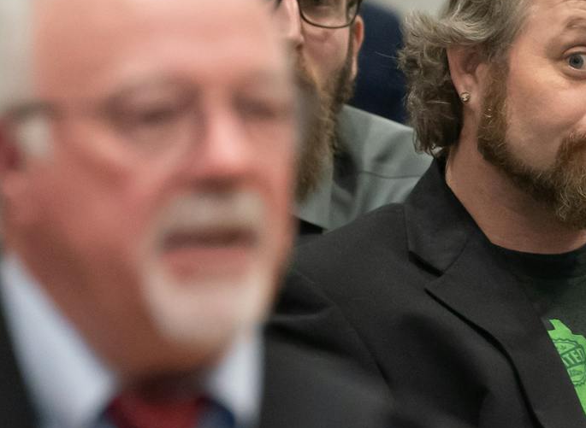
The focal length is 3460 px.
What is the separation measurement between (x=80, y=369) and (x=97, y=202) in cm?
14

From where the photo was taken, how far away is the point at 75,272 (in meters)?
2.45

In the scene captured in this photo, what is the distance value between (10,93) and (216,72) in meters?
0.17

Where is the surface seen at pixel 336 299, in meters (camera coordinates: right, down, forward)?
(0.06, 0.12, 4.79)

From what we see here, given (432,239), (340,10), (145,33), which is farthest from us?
(340,10)

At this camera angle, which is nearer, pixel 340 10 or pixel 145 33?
pixel 145 33

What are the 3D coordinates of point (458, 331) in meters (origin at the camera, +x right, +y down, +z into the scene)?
(0.23, 0.16, 4.74)

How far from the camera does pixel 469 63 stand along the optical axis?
17.5 feet

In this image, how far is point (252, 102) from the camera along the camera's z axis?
2.44m

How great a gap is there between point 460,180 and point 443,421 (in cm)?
86

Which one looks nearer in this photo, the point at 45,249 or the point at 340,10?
the point at 45,249

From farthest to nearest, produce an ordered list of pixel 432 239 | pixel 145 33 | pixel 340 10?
pixel 340 10
pixel 432 239
pixel 145 33

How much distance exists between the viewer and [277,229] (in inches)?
98.1

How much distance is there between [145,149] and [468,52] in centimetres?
298

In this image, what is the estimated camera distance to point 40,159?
244 centimetres

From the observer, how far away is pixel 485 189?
5135 millimetres

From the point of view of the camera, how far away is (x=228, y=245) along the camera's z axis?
241 cm

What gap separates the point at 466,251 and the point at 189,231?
2573 millimetres

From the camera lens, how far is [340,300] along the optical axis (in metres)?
4.80

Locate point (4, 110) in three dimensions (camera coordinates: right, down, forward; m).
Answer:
(-0.21, -0.07, 2.48)

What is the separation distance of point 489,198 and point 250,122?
8.83 ft

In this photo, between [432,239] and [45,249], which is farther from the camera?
[432,239]

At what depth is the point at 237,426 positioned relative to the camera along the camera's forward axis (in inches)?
100
